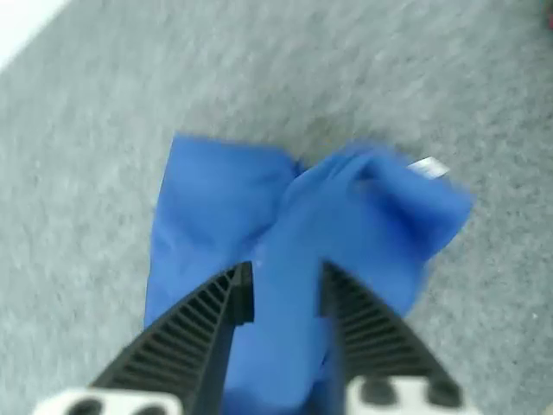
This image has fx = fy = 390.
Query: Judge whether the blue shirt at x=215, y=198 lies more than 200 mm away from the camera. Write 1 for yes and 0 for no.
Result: 1
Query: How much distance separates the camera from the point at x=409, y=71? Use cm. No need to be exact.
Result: Approximately 30 cm.
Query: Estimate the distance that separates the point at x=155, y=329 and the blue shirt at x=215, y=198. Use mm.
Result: It comes to 196 mm.
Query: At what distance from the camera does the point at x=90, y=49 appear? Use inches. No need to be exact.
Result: The depth is 14 in.
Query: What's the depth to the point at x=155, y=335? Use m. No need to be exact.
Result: About 0.09 m from the camera.
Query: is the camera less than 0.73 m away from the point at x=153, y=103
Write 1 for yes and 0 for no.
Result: 1
